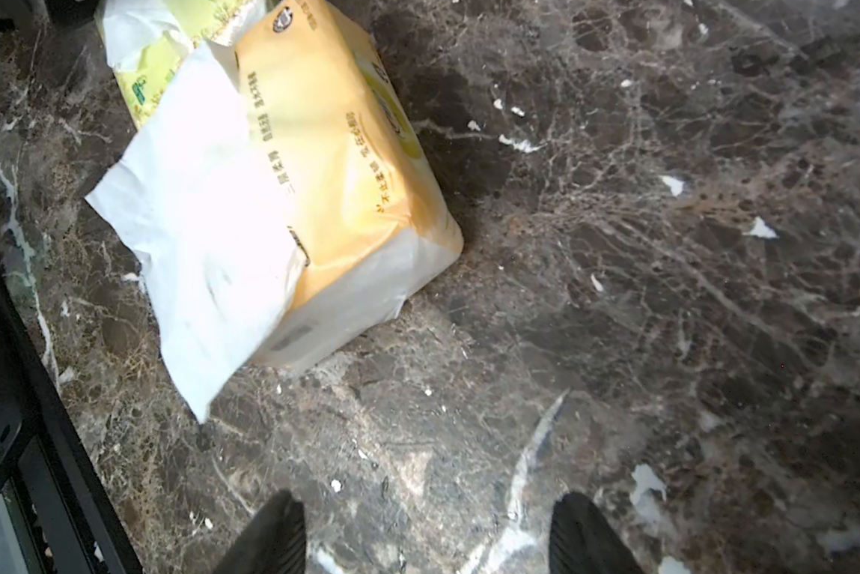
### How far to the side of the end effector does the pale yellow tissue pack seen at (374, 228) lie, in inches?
left by 0.6

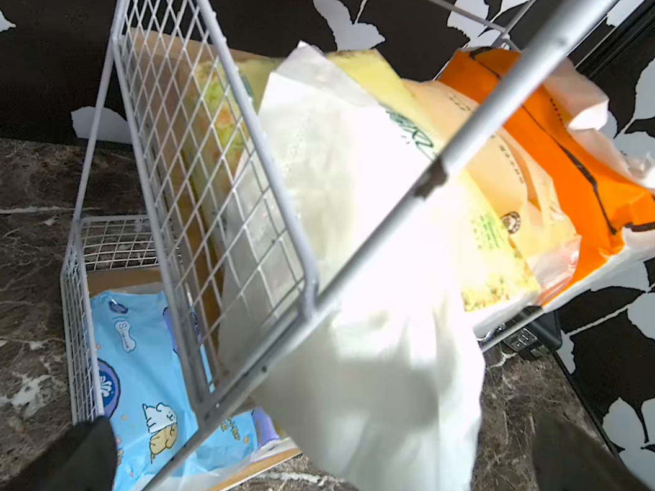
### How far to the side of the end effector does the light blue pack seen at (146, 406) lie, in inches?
left by 5.0

